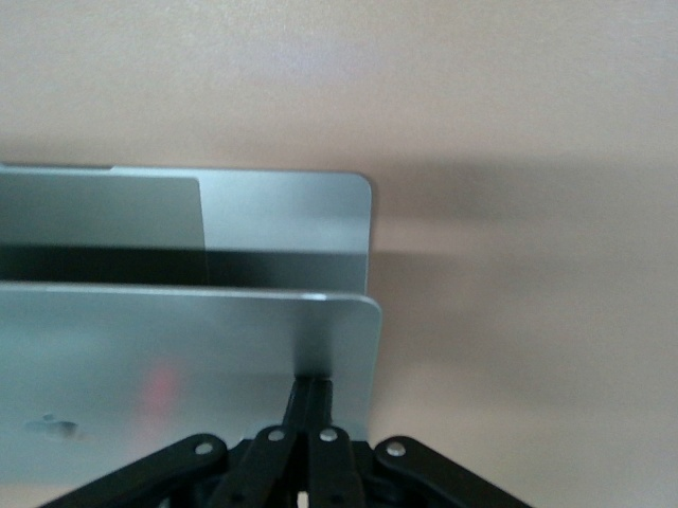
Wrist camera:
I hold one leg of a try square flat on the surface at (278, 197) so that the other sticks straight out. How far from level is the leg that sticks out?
89°

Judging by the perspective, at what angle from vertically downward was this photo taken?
21°

